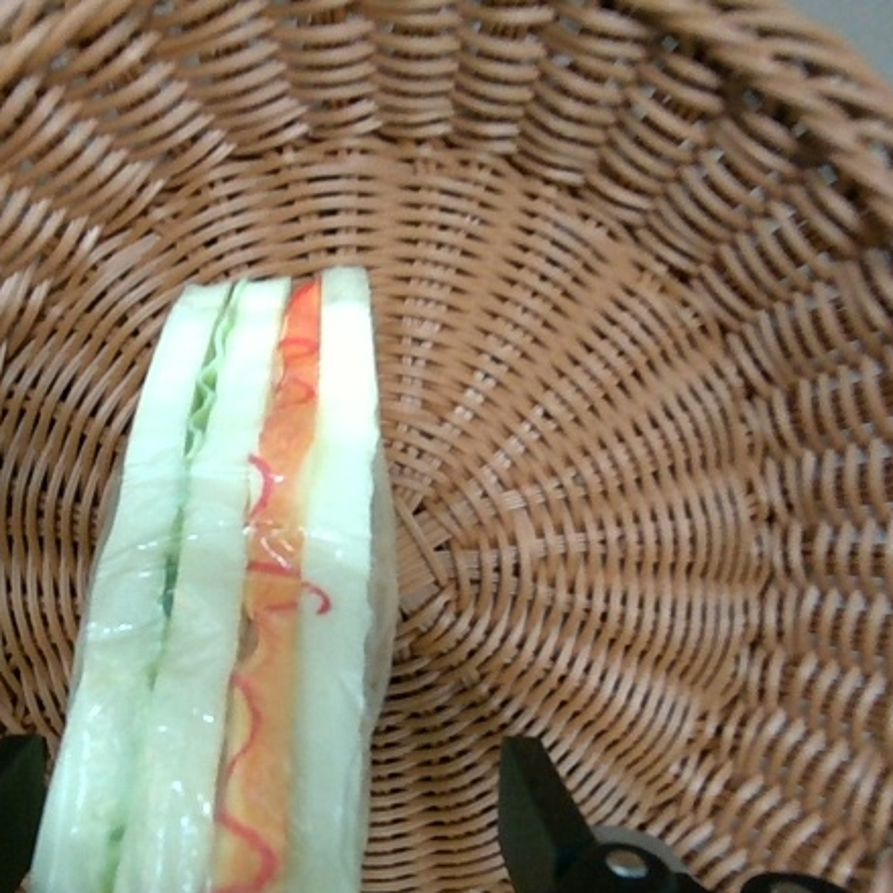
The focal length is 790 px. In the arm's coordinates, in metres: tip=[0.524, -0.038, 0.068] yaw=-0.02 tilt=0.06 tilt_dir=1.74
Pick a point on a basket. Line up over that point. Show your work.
Basket: at (658, 407)
Going straight down, the gripper lands at: (278, 751)
Error right in the picture: about 0.098 m
Error up in the picture: about 0.070 m
Picture right, in the arm's axes = (cos(yaw), sin(yaw)) = (cos(-0.02), sin(-0.02)) = (1.000, -0.020)
Picture up, in the arm's axes = (-sin(yaw), cos(yaw)) = (0.020, 1.000)
Move = error right * picture right + error up * picture up = 0.098 * (1.000, -0.020) + 0.070 * (0.020, 1.000) = (0.099, 0.068) m
Target = tip + move = (0.524, -0.038) + (0.099, 0.068) = (0.623, 0.030) m
Length of the move = sqrt(0.099^2 + 0.068^2) = 0.120 m
Already lined up (within 0.02 m)? 0.120 >= 0.02, so no
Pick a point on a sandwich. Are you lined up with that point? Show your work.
Sandwich: at (259, 609)
Going straight down, the gripper lands at: (278, 751)
Error right in the picture: about -0.001 m
Error up in the picture: about 0.037 m
Picture right, in the arm's axes = (cos(yaw), sin(yaw)) = (cos(-0.02), sin(-0.02)) = (1.000, -0.020)
Picture up, in the arm's axes = (-sin(yaw), cos(yaw)) = (0.020, 1.000)
Move = error right * picture right + error up * picture up = -0.001 * (1.000, -0.020) + 0.037 * (0.020, 1.000) = (0.000, 0.037) m
Target = tip + move = (0.524, -0.038) + (0.000, 0.037) = (0.524, -0.001) m
Length of the move = sqrt(0.000^2 + 0.037^2) = 0.037 m
Lined up (within 0.02 m)? 0.037 >= 0.02, so no
